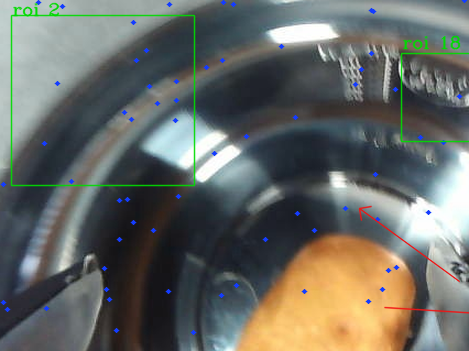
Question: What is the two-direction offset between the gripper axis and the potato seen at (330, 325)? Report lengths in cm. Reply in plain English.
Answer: The move is 2 cm right and 4 cm down.

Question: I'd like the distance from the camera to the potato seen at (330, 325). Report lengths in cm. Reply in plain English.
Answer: Estimated at 17 cm.

